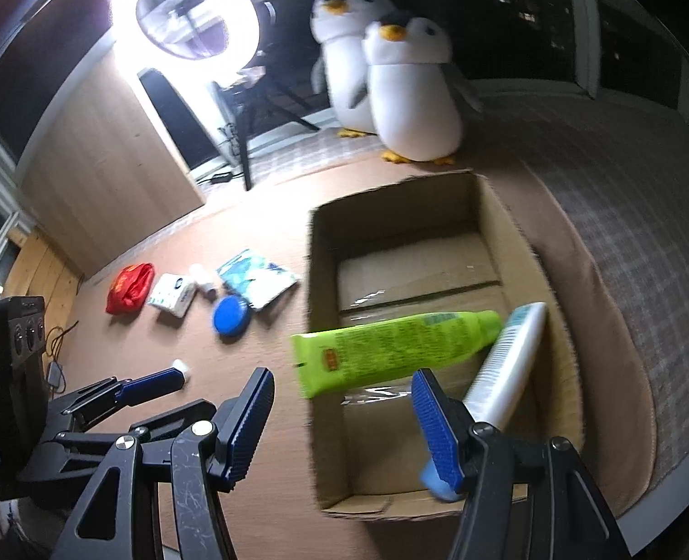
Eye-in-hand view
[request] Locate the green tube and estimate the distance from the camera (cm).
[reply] column 395, row 349, 18 cm
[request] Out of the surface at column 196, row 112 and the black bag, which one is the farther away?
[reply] I can't find the black bag in this picture.
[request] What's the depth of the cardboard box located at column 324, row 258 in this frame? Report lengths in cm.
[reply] 26 cm
